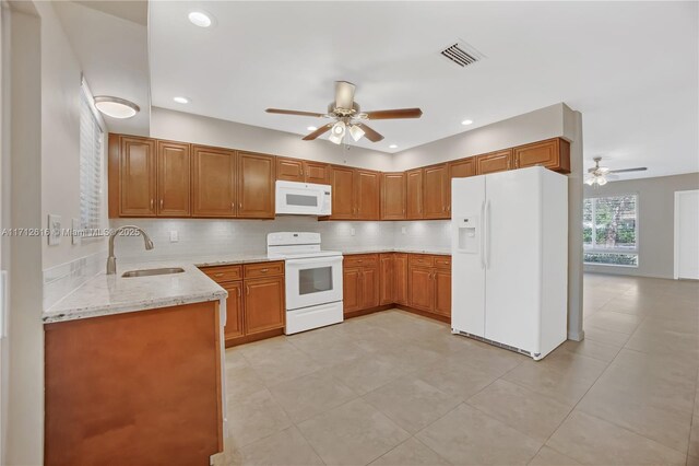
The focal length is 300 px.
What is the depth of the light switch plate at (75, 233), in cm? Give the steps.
Opposite edges: (76, 218), (76, 245)
True size: about 15.2 cm
Size in pixels = 245 - 218 = 27 px
Distance = focal length * true size / size in pixels = 300 * 15.2 / 27 = 168.9 cm
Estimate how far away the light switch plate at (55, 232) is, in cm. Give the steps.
Opposite edges: (54, 214), (54, 245)
True size: about 13.6 cm
Size in pixels = 245 - 214 = 31 px
Distance = focal length * true size / size in pixels = 300 * 13.6 / 31 = 131.6 cm
